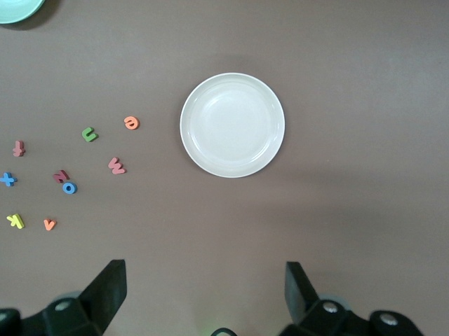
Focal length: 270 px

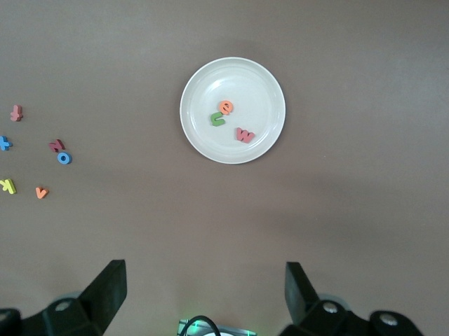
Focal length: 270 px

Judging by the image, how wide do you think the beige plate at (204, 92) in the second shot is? The beige plate at (204, 92) in the second shot has a width of 20.0 cm.
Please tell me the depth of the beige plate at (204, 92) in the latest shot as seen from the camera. The range from the camera to the beige plate at (204, 92) in the latest shot is 52.0 cm.
